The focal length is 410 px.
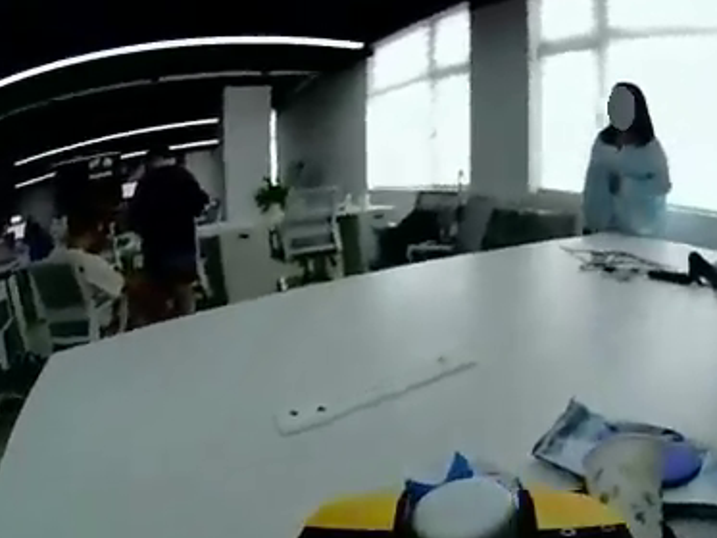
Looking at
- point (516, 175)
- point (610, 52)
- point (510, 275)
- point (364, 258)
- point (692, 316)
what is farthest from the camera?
point (364, 258)

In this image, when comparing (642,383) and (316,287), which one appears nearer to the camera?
(642,383)

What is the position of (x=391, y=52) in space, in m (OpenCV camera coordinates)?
(0.237, -2.408, 4.091)

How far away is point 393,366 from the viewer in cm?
57.8

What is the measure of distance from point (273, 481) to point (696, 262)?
1.171 m

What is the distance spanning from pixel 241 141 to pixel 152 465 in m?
5.539

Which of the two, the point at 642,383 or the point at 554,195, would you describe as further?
the point at 554,195

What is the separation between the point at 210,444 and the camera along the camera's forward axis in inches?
16.66

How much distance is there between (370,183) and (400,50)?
5.184 feet

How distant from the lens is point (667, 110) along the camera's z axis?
5.760 ft

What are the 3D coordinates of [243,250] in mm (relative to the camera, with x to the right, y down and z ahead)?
(-892, -153, 3057)

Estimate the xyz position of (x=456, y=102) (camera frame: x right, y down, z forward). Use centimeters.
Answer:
(80.4, -150.8, 337.6)

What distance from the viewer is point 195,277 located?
2507 mm

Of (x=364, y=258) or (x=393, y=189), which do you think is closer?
(x=364, y=258)

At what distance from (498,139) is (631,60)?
1243mm

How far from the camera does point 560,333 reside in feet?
2.053

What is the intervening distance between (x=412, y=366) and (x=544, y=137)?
2.661 metres

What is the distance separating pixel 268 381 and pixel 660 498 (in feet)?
1.660

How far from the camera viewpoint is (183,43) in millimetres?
3167

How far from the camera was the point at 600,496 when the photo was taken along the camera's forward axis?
21.0cm

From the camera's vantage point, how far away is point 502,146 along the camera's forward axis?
9.659 ft

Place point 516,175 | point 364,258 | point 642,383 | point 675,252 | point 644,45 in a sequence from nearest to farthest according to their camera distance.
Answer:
1. point 642,383
2. point 675,252
3. point 644,45
4. point 516,175
5. point 364,258

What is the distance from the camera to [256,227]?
308.7cm
